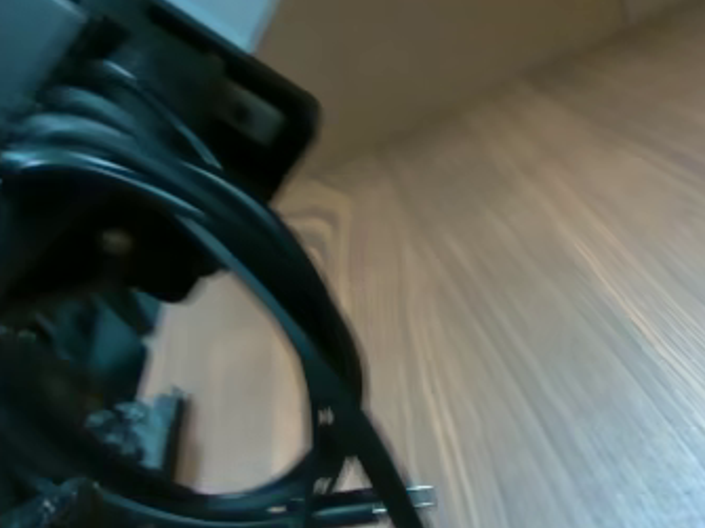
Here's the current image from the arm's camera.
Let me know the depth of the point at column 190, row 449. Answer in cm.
56.6 centimeters

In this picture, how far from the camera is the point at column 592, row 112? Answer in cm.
72.2 centimeters

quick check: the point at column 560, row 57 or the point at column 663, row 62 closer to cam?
the point at column 663, row 62

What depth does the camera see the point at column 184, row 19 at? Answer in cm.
16.6 centimeters

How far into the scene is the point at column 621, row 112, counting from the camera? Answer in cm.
69.1 centimeters

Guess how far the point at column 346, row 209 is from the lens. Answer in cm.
81.1 centimeters

